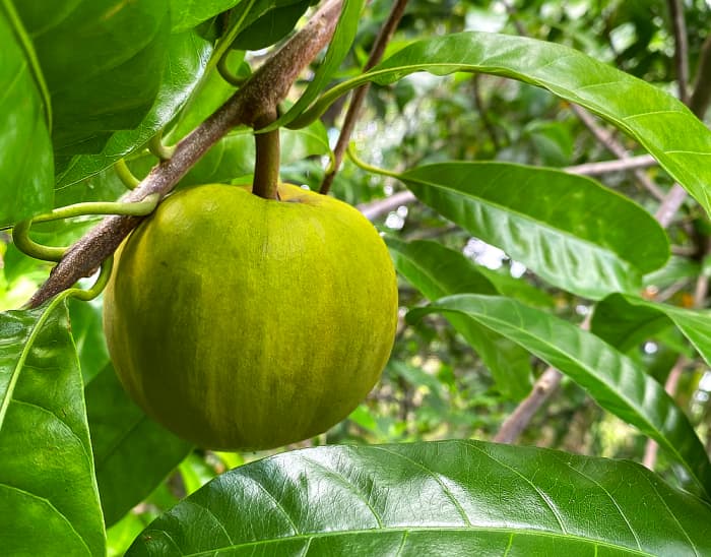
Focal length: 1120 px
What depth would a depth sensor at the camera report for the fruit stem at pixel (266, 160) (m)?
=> approx. 0.355 m
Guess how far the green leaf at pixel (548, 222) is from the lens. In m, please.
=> approx. 0.488 m
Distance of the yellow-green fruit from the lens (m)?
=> approx. 0.312 m
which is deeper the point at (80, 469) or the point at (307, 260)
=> the point at (307, 260)
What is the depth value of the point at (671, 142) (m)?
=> approx. 0.322 m
